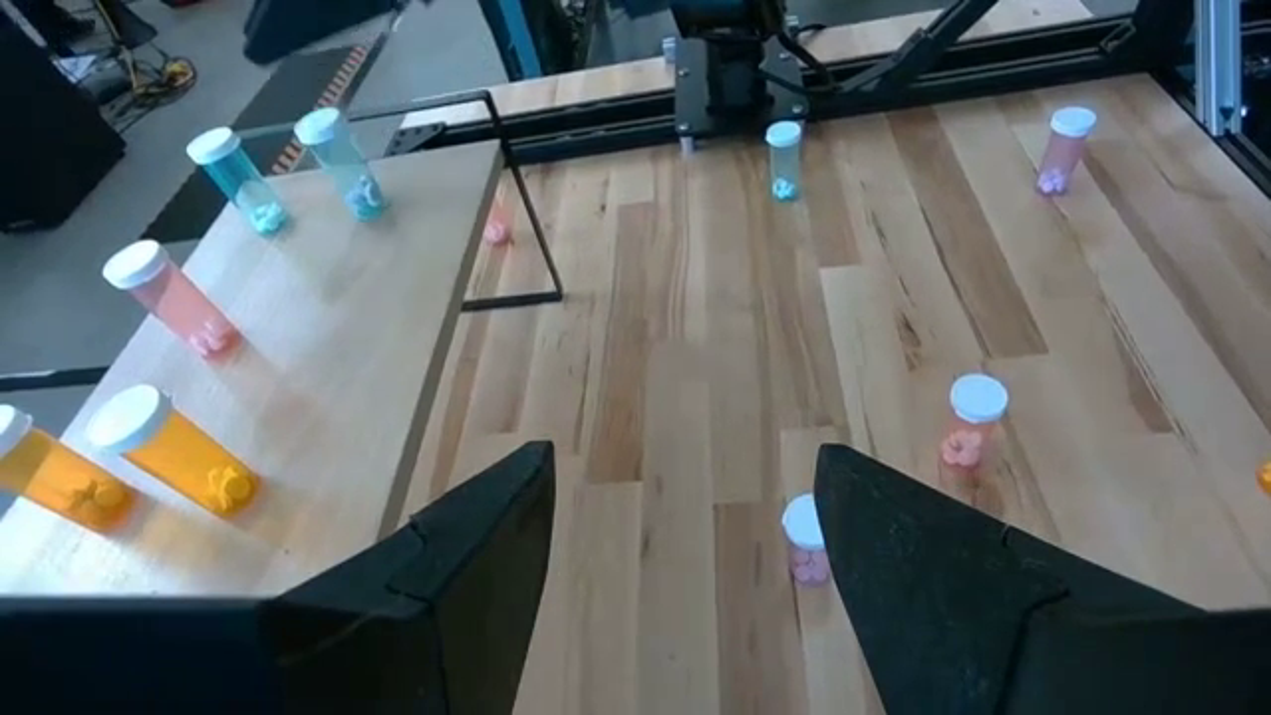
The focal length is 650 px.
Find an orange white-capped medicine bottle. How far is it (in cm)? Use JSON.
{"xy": [140, 428], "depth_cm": 22.6}
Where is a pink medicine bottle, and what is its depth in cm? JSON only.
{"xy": [1075, 118], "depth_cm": 45.4}
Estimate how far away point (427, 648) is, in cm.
5.4
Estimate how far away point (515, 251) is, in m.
0.578
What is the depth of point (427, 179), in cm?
40.3
